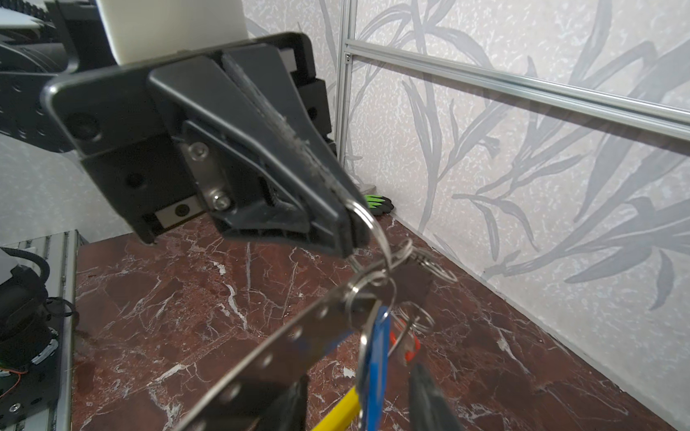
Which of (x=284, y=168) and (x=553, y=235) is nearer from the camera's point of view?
(x=284, y=168)

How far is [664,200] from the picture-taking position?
1.290ft

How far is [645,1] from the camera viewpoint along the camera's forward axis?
0.364 m

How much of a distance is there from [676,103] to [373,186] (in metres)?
0.650

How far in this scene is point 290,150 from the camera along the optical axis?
0.257ft

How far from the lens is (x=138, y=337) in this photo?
1.538ft

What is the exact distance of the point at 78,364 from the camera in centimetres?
43.0

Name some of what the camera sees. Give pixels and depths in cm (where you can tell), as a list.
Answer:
- small wire ring [369, 223]
- red-orange key [410, 350]
- worktop [183, 309]: 51.8 cm
- blue key [375, 373]

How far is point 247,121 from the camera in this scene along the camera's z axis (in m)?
0.082

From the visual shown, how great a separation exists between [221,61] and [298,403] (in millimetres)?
109

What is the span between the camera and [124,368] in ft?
1.408

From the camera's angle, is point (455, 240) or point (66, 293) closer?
point (66, 293)

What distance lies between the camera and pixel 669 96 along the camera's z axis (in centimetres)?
36.5

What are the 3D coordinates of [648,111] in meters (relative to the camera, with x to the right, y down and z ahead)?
(0.408, -0.131, 0.358)

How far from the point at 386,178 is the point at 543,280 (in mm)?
471

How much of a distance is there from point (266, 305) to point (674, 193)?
67.2cm

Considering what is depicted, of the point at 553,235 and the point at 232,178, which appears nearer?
the point at 232,178

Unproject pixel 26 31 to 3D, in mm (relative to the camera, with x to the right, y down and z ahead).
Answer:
(-197, -107, 179)
